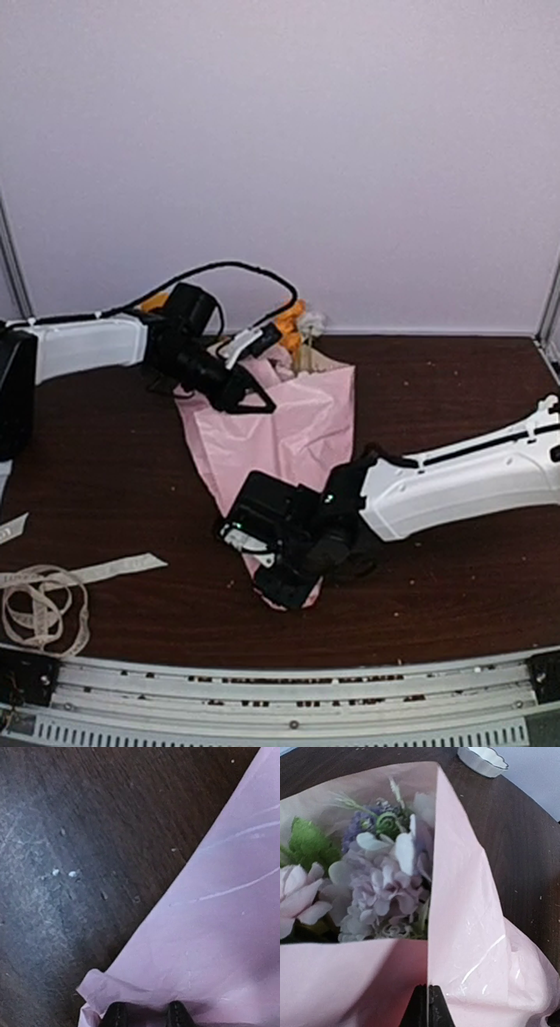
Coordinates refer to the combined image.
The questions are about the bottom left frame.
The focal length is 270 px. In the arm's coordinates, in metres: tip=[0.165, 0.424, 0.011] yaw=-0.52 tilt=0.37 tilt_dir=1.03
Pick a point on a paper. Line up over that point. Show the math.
Paper: at (266, 903)
Going straight down, the gripper lands at: (146, 1014)
Offset right in the image ≈ 0.042 m
Offset up in the image ≈ 0.042 m
Image right, in the arm's axes = (cos(yaw), sin(yaw)) = (cos(-0.52), sin(-0.52)) = (0.868, -0.497)
Image up, in the arm's axes = (-sin(yaw), cos(yaw)) = (0.497, 0.868)
Move = offset right * image right + offset up * image up = 0.042 * (0.868, -0.497) + 0.042 * (0.497, 0.868) = (0.057, 0.016) m
Goal = tip + move = (0.165, 0.424) + (0.057, 0.016) = (0.222, 0.440) m
Length of the move = sqrt(0.057^2 + 0.016^2) = 0.059 m
Lined up to begin with (within 0.02 m)? 0.059 >= 0.02, so no
